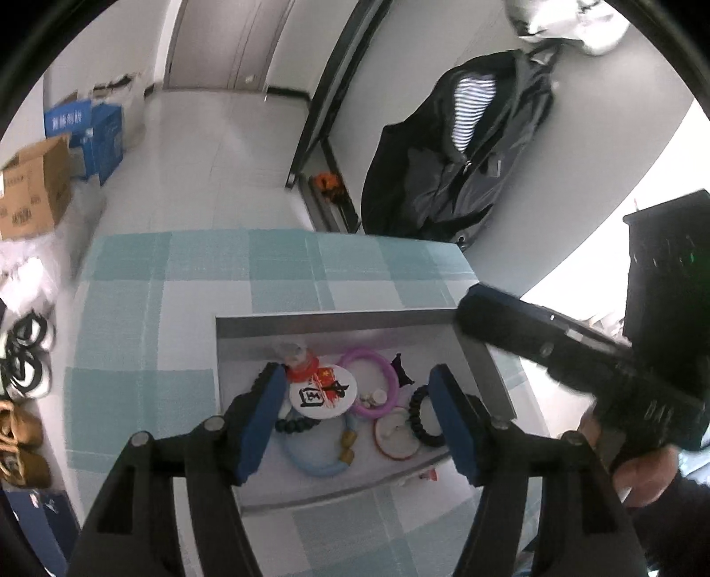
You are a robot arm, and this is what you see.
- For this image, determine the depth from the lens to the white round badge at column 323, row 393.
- 0.159 metres
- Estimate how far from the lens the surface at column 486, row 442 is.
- 0.068 metres
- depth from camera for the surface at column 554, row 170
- 0.312 metres
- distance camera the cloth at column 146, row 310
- 0.160 metres
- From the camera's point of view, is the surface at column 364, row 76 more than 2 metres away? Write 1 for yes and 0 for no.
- 0
